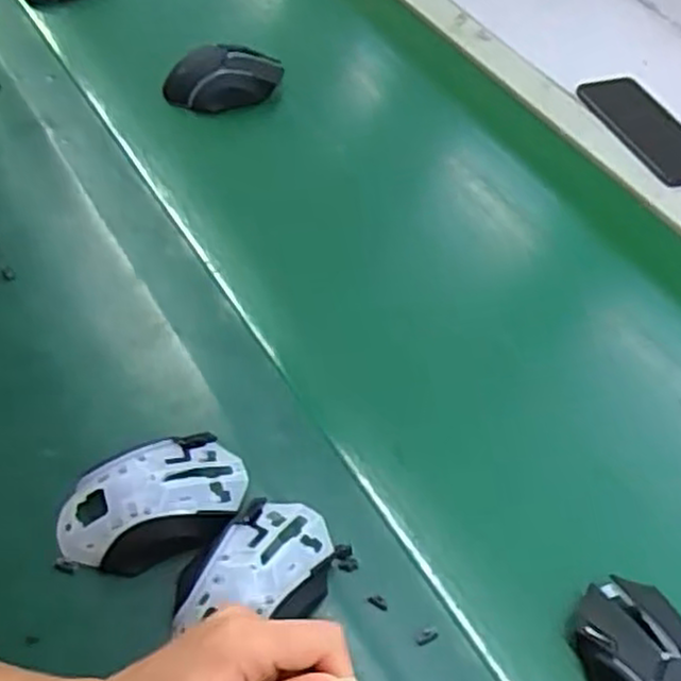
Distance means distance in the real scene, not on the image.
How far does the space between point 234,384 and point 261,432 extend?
56mm

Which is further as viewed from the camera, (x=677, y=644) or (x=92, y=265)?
(x=92, y=265)

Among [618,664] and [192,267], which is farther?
[192,267]

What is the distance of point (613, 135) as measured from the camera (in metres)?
0.812

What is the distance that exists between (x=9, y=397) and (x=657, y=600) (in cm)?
43.9

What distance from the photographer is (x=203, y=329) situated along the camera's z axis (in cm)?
61.8

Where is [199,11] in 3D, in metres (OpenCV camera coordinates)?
(-0.187, -0.434, 1.050)

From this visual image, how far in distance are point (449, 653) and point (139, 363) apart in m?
0.289

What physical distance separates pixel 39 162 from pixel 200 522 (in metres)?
0.383

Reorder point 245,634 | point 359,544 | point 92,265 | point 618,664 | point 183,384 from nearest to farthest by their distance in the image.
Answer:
point 245,634, point 618,664, point 359,544, point 183,384, point 92,265

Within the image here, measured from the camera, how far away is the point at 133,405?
546 millimetres

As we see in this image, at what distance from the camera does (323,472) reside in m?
0.518

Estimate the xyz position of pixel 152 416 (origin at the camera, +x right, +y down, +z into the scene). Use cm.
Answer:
(-12.9, 5.2, 54.0)

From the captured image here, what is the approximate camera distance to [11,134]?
709mm

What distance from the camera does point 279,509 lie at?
489mm

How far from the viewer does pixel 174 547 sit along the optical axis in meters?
0.472

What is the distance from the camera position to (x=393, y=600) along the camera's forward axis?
18.76 inches

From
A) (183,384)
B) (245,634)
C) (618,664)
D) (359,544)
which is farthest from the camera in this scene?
(183,384)

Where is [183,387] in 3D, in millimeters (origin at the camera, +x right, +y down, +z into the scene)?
(-112, 33, 560)

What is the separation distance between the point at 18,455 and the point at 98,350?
0.098 meters

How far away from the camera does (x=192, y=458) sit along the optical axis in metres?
0.498

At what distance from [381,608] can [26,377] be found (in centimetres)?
29.1

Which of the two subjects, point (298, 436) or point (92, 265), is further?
point (92, 265)
